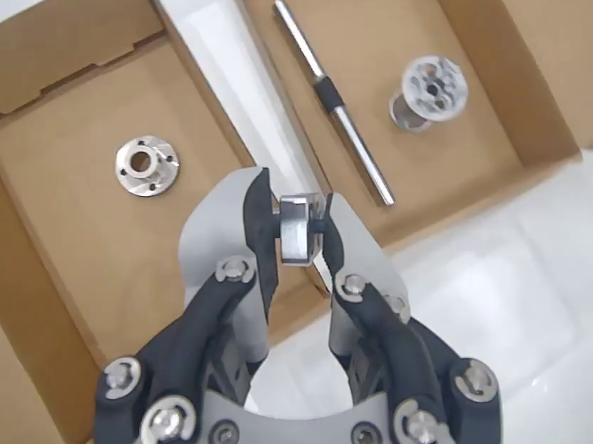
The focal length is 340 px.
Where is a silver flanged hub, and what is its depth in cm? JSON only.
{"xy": [146, 167], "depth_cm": 31.3}
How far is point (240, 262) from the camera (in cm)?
9.7
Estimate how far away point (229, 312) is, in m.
0.088
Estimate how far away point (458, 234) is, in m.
0.326
